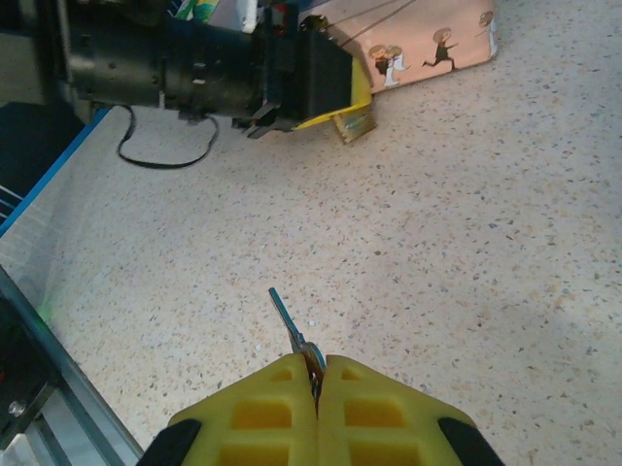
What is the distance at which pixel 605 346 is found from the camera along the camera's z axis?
17.1 centimetres

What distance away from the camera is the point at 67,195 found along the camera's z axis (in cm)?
52.2

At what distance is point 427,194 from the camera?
0.839 ft

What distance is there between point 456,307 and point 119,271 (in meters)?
0.316

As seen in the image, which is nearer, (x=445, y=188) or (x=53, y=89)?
(x=53, y=89)

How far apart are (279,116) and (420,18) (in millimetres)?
124

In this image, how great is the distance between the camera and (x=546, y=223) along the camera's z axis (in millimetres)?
210

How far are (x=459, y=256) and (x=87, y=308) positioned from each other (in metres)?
0.340

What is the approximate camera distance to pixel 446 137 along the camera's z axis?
0.273 m

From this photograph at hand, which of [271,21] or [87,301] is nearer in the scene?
[271,21]

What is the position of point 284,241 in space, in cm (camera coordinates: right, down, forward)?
(-2.2, 0.3, 29.3)

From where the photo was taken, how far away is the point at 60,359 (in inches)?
13.55

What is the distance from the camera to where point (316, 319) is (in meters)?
0.246

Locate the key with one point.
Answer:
(291, 327)

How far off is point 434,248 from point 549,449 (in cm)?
11.4

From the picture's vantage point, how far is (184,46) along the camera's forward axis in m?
0.220

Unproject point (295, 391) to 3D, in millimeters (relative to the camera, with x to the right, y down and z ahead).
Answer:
(-3, 30, 73)

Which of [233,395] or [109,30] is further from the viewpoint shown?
[109,30]
